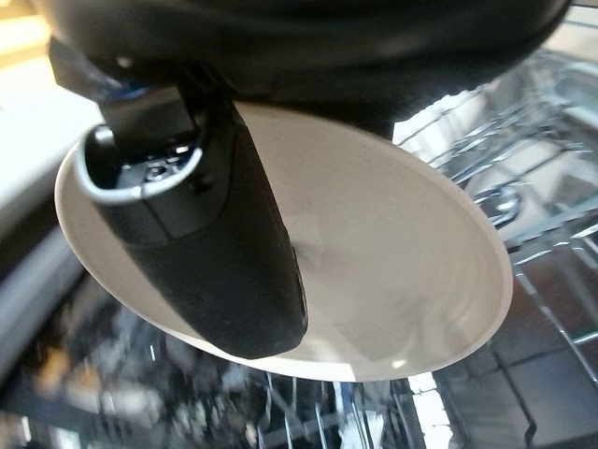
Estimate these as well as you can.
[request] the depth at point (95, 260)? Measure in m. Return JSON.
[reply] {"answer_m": 0.15}
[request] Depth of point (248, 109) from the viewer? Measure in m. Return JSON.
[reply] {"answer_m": 0.07}
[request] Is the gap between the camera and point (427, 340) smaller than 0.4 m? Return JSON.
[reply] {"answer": true}
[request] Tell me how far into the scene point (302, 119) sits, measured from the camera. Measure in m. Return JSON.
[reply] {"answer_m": 0.07}
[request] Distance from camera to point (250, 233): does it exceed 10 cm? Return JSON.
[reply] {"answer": false}
